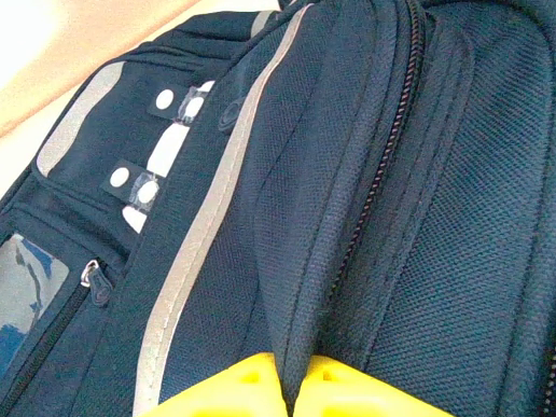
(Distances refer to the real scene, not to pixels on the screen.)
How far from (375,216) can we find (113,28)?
42.6cm

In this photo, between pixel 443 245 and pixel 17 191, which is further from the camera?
pixel 17 191

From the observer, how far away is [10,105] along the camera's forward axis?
16.56 inches

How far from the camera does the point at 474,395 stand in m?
0.071

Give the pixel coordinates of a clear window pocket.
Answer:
(4, 297)

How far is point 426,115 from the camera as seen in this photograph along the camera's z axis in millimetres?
94

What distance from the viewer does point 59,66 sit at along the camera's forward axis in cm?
42.4

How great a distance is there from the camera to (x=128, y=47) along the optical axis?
45.1cm

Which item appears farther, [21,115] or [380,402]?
[21,115]

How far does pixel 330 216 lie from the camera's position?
3.28 inches

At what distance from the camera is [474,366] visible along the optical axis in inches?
2.85

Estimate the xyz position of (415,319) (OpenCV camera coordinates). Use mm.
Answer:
(27, 21, 80)

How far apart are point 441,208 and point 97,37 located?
43.4 centimetres

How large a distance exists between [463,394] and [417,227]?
0.107ft

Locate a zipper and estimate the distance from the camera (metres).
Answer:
[371,195], 0.089 metres

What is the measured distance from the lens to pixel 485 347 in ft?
0.239

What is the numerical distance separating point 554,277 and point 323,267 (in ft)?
0.133

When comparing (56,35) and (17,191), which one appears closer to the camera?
(17,191)

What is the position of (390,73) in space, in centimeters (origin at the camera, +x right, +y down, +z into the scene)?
(2.5, -2.9, 9.3)
